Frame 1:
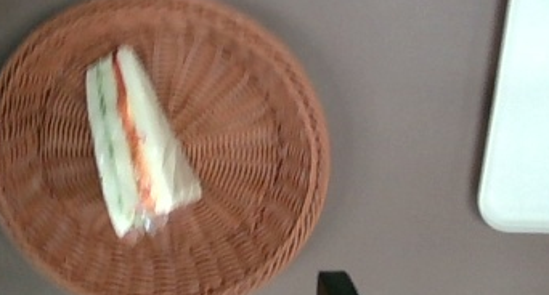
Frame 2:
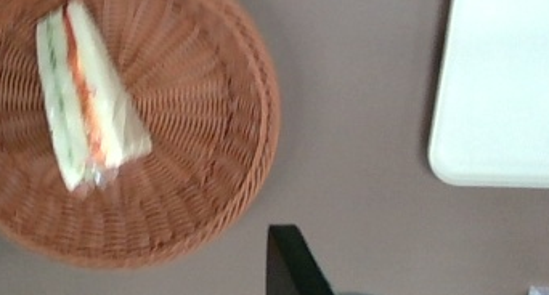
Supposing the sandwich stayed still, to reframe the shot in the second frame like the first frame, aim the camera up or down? Up.
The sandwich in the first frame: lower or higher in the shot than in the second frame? Lower.
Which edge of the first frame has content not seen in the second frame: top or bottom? Top.
